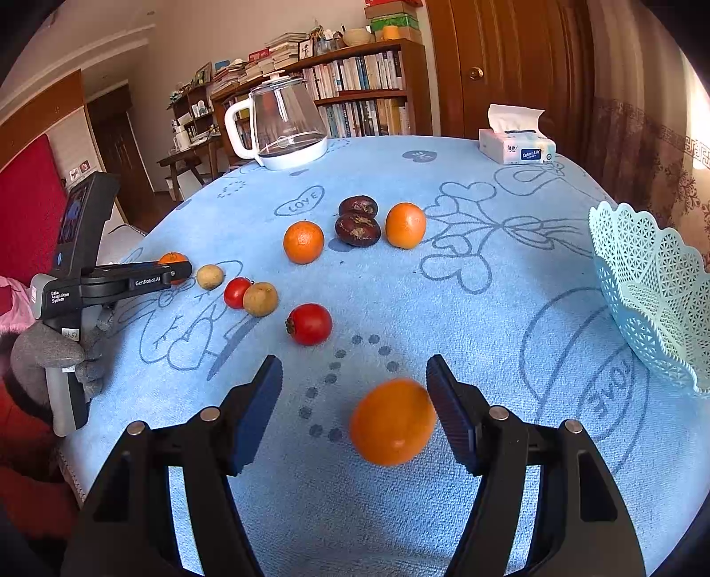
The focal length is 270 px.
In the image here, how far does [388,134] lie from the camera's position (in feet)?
4.023

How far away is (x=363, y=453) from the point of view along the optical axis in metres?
0.105

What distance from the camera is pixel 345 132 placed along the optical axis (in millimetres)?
1352

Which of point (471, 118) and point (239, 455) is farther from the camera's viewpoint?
point (471, 118)

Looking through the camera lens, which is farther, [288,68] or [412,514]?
[288,68]

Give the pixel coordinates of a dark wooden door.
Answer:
(510,67)

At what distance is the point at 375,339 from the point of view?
7.06 inches

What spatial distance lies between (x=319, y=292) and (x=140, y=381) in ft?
0.581

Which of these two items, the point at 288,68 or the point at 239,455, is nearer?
the point at 239,455

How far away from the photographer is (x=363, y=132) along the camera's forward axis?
51.05 inches

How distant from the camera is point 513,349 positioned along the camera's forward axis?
153mm

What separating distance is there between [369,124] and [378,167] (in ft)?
3.543

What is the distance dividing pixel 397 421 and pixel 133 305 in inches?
12.45

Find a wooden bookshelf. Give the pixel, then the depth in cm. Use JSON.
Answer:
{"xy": [355, 84], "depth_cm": 111.7}

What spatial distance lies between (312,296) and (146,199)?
5186 millimetres

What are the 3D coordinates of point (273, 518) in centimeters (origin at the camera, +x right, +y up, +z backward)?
(-4.0, -11.5, -9.8)

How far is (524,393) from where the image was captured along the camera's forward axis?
0.128 meters

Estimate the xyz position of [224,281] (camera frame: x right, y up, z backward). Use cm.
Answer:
(-12.9, 1.0, -25.5)

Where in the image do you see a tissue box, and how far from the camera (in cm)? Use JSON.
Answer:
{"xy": [517, 149], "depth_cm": 35.6}

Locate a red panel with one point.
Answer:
(27, 209)

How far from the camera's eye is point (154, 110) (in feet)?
8.227
